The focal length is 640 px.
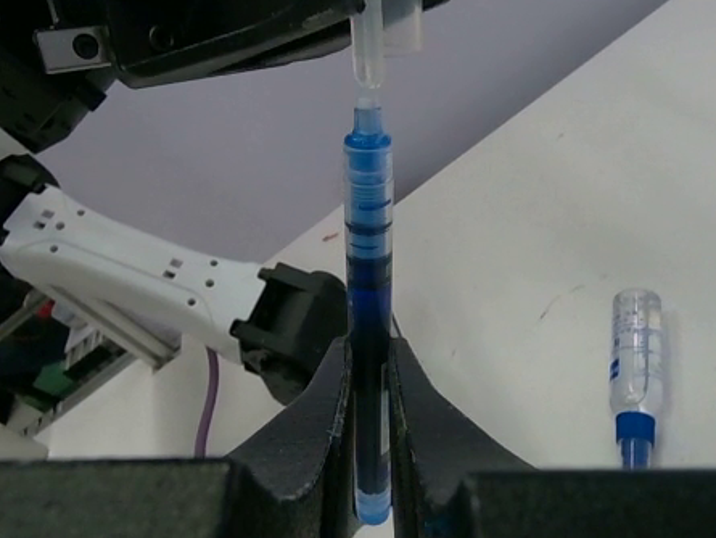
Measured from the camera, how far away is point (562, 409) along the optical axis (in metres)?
0.43

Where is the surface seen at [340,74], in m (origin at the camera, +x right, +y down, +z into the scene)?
(-0.019, -0.207, 0.675)

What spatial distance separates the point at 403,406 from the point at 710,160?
1.579 ft

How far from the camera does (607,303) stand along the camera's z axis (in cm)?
46.4

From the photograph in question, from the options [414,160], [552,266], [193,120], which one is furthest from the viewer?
[414,160]

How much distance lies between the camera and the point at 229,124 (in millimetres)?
683

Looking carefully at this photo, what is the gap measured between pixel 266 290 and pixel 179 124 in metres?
0.30

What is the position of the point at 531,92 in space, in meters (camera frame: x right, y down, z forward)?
(0.202, -0.205, 0.727)

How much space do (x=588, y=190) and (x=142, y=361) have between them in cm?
59.3

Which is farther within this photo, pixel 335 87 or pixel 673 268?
pixel 335 87

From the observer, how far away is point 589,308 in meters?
0.47

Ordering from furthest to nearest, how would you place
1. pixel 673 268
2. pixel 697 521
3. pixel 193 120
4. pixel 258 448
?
pixel 193 120, pixel 673 268, pixel 258 448, pixel 697 521

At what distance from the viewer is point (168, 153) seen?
688mm

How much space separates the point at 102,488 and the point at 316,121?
2.262 ft

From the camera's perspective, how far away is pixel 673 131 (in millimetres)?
529

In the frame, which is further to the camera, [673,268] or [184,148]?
[184,148]

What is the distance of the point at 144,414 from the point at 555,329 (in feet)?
1.65

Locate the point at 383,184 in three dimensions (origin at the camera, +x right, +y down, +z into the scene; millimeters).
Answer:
(5, -16, 120)

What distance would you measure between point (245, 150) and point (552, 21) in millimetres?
366

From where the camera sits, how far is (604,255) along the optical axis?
494 millimetres

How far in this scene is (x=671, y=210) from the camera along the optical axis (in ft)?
1.58

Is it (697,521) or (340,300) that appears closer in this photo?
(697,521)

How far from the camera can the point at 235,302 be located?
1.456ft
